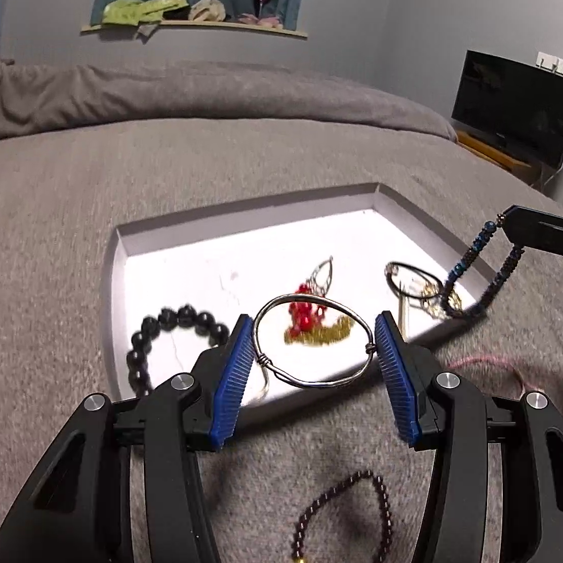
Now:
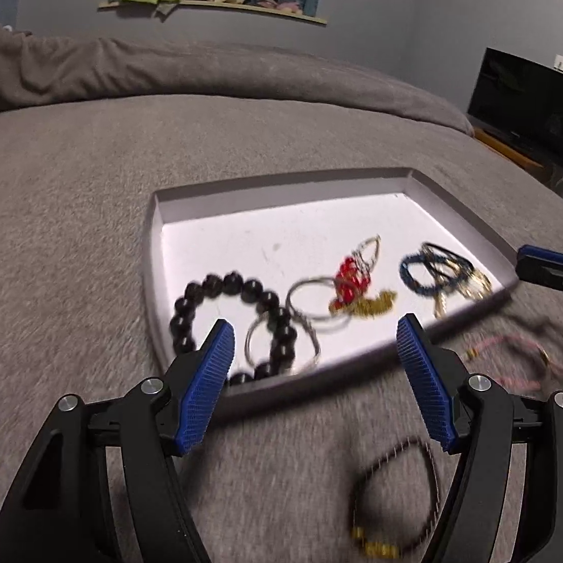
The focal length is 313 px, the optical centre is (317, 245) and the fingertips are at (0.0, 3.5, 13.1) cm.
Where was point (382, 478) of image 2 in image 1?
[330, 511]
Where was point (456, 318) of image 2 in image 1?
[422, 340]
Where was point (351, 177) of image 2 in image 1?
[315, 197]
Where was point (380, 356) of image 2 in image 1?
[335, 384]
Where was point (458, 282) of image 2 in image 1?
[425, 302]
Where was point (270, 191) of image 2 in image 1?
[232, 217]
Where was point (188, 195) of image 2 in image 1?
[150, 227]
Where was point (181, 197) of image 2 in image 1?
[143, 230]
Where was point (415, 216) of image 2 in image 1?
[383, 233]
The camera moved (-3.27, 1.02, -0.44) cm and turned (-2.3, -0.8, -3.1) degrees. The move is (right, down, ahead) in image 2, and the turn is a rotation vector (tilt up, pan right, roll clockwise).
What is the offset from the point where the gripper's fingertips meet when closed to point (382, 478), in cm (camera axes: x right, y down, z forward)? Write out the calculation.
Same point in image 1: (330, 511)
Lens distortion: too large to triangulate
Estimated depth ≈ 12.6 cm
Right of the camera ≈ 3.4 cm
Down from the camera ≈ 12.1 cm
Offset = (right, down, depth) - fingertips = (3.4, 12.1, 12.6) - (0.0, 3.5, 13.1) = (3.4, 8.6, -0.5) cm
Between the fingers? no
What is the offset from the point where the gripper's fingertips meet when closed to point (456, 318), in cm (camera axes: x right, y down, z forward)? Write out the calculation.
Same point in image 1: (422, 340)
Lens distortion: too large to triangulate
Estimated depth ≈ 19.5 cm
Right of the camera ≈ 9.6 cm
Down from the camera ≈ 5.0 cm
Offset = (right, down, depth) - fingertips = (9.6, 5.0, 19.5) - (0.0, 3.5, 13.1) = (9.6, 1.5, 6.4) cm
Between the fingers? no
